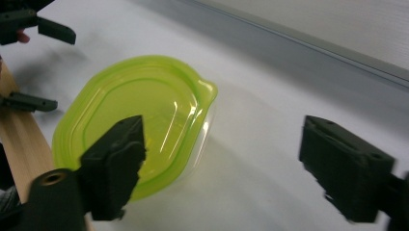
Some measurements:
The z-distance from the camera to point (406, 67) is 15.5 cm.
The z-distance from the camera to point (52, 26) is 25.0 cm.
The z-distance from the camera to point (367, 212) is 6.5 cm.
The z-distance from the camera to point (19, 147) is 23.0 cm.
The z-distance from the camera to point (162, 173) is 14.6 cm.
